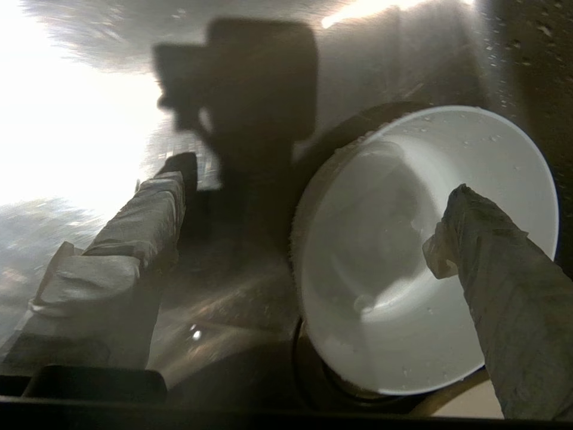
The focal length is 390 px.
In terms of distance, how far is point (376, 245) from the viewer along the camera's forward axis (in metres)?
0.194

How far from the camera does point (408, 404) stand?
0.703 feet

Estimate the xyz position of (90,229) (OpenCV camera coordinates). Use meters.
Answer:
(-0.081, 0.006, 0.158)

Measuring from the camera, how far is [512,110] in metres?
0.202

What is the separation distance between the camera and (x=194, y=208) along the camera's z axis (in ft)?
0.559

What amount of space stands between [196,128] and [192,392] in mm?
124

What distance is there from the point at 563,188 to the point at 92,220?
0.795 ft

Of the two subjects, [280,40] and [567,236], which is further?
[567,236]

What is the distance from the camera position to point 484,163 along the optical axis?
0.174 metres

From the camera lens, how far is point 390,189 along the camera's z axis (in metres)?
0.187

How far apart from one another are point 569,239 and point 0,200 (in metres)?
0.284

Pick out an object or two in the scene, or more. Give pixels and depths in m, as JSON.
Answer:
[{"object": "white bowl", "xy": [389, 239], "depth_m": 0.195}]

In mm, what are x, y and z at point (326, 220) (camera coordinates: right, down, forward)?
(19, 2, 183)

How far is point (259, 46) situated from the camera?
0.518ft

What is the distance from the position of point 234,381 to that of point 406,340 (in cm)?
8.6

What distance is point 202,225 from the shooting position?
17.2 cm

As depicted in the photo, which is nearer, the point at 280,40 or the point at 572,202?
the point at 280,40
